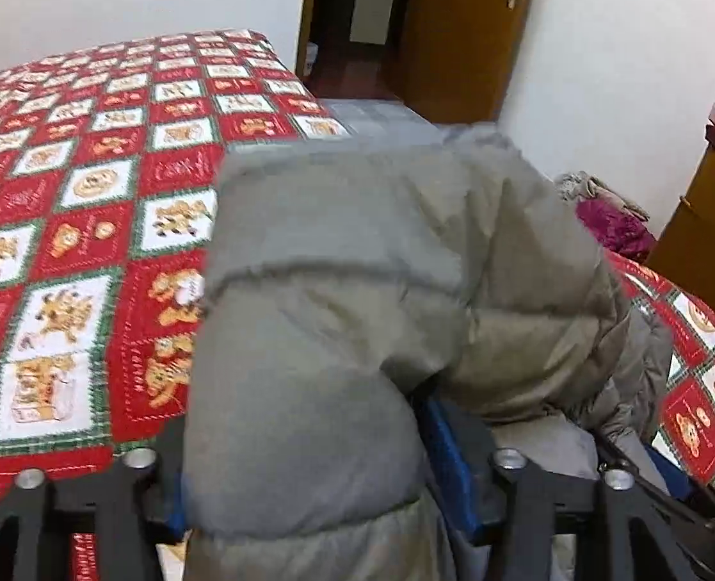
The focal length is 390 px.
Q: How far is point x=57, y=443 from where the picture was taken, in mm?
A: about 162 millimetres
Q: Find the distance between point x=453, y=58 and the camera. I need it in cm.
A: about 198.1 centimetres
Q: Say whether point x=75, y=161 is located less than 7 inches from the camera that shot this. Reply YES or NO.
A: NO
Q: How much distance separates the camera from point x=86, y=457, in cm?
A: about 16.3 centimetres
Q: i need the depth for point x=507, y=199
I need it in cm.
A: about 12.4 centimetres
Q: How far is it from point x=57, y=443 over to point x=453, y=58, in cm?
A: about 242.9 centimetres
